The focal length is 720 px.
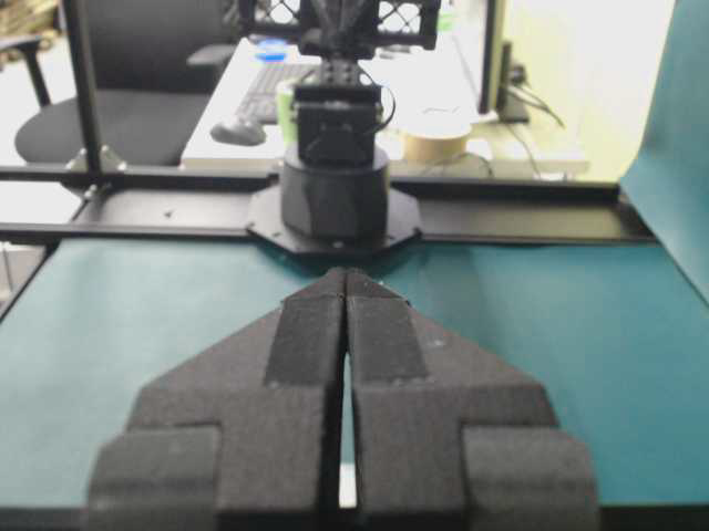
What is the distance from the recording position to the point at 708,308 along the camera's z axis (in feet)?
1.81

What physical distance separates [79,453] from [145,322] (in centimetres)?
13.3

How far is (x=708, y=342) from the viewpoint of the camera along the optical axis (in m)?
0.51

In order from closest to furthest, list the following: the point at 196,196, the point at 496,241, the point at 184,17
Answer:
the point at 496,241 < the point at 196,196 < the point at 184,17

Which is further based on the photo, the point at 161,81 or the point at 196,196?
the point at 161,81

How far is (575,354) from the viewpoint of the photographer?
495 mm

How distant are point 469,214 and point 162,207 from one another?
0.30m

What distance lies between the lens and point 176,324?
529mm

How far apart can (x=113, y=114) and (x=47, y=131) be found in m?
0.16

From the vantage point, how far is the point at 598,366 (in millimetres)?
485

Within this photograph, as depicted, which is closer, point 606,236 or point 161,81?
point 606,236

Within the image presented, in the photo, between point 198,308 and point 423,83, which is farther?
point 423,83

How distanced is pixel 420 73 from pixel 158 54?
38.69 inches

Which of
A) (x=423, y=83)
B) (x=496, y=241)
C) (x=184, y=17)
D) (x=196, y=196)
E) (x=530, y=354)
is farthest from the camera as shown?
(x=184, y=17)

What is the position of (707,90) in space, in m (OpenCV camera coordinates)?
(0.271, -0.141, 0.545)

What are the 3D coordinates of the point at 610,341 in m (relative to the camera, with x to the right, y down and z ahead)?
(0.185, 0.046, 0.511)

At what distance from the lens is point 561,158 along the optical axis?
978 millimetres

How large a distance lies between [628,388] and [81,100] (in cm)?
54.6

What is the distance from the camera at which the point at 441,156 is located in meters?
0.93

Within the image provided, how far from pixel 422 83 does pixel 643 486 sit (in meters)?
0.91

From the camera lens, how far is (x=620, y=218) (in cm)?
69.0

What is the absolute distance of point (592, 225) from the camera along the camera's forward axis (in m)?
0.67

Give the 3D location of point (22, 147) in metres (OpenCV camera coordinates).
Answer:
(-0.736, -0.289, 1.617)
